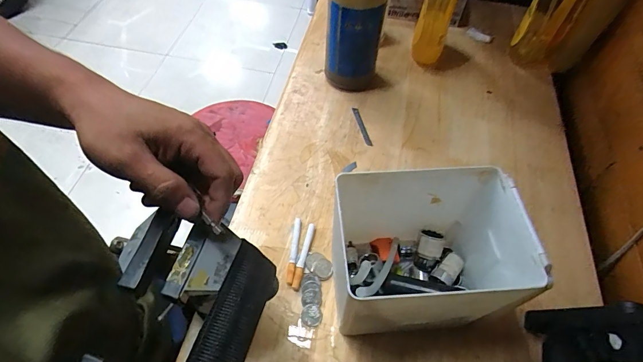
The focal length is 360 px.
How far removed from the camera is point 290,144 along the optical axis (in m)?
0.53

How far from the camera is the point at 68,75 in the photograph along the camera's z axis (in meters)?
0.26

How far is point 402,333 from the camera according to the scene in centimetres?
38.5

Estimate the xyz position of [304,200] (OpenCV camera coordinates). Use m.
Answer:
(-0.023, 0.026, 0.477)

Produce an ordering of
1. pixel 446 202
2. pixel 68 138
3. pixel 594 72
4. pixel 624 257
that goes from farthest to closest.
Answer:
pixel 594 72 > pixel 68 138 > pixel 624 257 > pixel 446 202

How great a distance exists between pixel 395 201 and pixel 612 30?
51.6 centimetres

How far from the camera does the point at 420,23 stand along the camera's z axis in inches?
25.47

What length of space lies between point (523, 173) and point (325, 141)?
294mm

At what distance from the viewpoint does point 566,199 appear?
47.6 cm

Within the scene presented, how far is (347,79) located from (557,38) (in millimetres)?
372

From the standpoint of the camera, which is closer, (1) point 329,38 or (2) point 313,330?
(2) point 313,330

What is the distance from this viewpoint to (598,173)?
54.6cm

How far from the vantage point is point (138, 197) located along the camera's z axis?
0.59m

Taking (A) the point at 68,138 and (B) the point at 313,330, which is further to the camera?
(A) the point at 68,138

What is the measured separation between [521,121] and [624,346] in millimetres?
369

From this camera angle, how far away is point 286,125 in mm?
555

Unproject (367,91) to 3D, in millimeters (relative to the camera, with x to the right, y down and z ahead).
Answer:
(75, -148, 591)

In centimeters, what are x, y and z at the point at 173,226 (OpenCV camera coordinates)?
(-12.2, 3.8, 29.6)

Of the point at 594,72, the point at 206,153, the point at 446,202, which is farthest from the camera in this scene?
the point at 594,72

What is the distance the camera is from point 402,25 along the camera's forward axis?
70.3 centimetres

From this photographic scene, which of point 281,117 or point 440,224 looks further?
point 281,117

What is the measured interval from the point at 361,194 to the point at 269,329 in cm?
18.1

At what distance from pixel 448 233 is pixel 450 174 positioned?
0.11m
